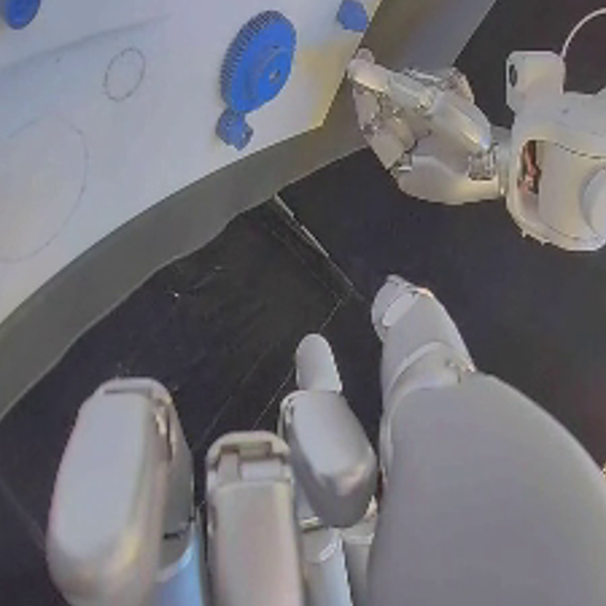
Prompt: Is the surface at <192, 95> or the surface at <294, 114> the nearer one?
Response: the surface at <192, 95>

Prompt: How far does the surface at <324, 192> sit from the surface at <294, 114>?
Response: 27.7 inches

Prompt: How much distance separates the camera from the surface at <249, 270>?
Response: 37.0 inches

Prompt: How far is the surface at <580, 394> to the surface at <152, 294>?
Response: 47.4 inches

